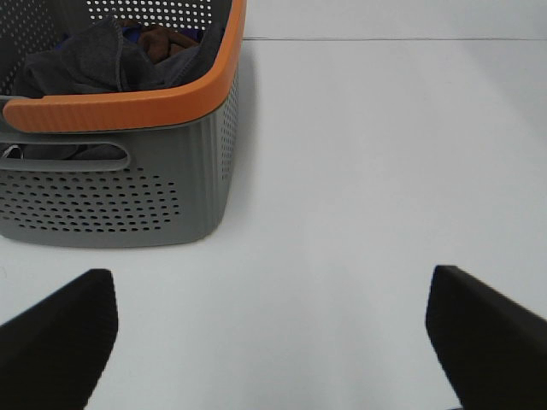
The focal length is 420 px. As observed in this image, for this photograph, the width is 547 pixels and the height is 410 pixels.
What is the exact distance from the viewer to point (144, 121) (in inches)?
11.23

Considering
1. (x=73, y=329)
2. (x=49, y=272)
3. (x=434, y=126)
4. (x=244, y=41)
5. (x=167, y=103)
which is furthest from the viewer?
(x=244, y=41)

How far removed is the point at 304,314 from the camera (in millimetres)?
384

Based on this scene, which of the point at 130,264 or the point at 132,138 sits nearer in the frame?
the point at 132,138

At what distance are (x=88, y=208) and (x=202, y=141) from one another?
0.12 metres

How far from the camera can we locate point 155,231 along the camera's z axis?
0.40 m

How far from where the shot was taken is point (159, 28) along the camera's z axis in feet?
1.83

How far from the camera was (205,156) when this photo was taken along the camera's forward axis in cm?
34.3

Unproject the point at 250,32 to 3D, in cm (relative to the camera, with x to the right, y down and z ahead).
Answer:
(-3.6, -26.1, 71.9)

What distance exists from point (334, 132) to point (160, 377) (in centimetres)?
35.4

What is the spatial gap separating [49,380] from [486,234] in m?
0.46

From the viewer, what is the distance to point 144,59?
50.1cm

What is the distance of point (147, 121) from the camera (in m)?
0.29

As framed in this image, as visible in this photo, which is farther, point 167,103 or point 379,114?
point 379,114

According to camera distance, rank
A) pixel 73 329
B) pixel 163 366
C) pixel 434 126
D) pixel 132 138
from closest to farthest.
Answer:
pixel 73 329 < pixel 132 138 < pixel 163 366 < pixel 434 126

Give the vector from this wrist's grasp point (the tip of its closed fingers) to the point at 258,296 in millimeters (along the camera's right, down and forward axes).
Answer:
(-12, 72, 273)

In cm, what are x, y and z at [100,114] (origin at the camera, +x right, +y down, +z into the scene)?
(-11.2, -4.7, 27.6)

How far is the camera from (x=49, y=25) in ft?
1.79

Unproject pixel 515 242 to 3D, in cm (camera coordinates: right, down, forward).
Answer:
(25.7, 5.9, 44.9)

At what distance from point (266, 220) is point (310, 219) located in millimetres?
48

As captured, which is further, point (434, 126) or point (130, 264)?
point (434, 126)

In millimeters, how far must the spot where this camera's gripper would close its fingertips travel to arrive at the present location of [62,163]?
257

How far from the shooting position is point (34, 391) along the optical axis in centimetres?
8.1

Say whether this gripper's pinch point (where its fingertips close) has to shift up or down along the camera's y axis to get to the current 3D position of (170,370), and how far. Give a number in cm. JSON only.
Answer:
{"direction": "down", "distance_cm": 11.9}

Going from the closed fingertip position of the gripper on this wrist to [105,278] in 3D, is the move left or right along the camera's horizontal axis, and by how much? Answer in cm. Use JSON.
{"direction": "left", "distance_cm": 4.4}

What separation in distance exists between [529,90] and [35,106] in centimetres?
65.7

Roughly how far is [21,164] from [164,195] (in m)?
0.11
